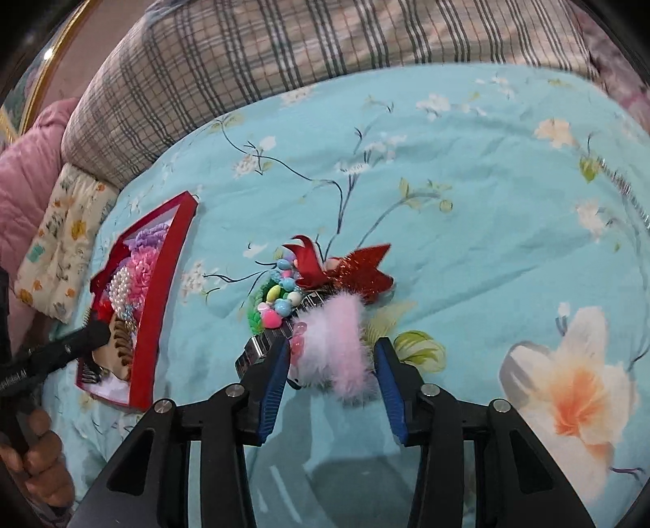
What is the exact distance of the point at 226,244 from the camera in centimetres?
25.3

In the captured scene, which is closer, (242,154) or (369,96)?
(369,96)

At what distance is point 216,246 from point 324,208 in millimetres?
130

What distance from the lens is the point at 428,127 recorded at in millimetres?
194

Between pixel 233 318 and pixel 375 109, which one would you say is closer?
pixel 233 318

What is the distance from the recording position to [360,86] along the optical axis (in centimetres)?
28.3

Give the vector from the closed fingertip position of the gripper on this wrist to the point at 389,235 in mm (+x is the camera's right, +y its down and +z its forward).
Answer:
(40, -65, 35)

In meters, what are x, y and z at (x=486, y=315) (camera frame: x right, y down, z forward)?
(0.079, 0.019, 0.107)

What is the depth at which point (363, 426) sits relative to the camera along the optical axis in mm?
102

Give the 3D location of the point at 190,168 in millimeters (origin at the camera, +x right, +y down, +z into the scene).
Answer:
(-238, -189, 352)

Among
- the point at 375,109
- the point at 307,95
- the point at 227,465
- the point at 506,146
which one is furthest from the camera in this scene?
the point at 307,95

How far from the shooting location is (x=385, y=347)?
0.106m

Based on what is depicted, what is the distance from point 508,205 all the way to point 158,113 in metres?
0.607

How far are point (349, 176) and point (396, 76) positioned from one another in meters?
0.224

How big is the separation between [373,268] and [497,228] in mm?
83

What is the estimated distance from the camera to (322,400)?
0.125m

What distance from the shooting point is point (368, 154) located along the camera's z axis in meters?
0.216

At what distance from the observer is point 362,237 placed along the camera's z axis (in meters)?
0.176

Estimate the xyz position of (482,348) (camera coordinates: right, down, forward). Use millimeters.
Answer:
(73, 33, 100)

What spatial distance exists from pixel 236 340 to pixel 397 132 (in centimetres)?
24.0

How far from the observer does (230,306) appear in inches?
8.19

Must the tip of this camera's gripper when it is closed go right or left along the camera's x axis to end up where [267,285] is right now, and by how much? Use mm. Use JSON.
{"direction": "left", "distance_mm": 48}

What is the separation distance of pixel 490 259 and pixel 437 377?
0.236ft

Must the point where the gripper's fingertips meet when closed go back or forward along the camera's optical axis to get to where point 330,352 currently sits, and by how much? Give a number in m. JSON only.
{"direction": "back", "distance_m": 0.020}

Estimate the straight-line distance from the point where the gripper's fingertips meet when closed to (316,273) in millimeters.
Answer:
45

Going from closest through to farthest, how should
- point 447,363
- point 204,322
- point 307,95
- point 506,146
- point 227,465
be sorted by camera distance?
point 227,465
point 447,363
point 506,146
point 204,322
point 307,95

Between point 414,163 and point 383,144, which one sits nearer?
point 414,163
